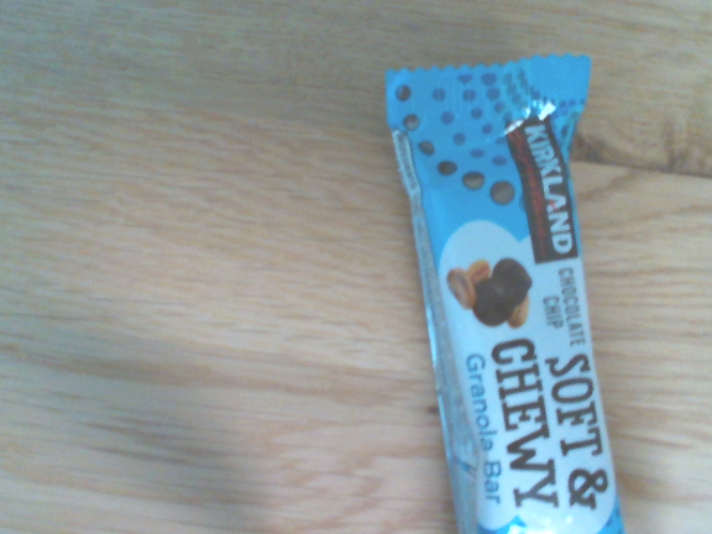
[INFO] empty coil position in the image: Not visible
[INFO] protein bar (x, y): (509, 313)
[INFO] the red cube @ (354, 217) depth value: No red cube visible
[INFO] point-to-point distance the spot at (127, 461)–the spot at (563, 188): 4 in
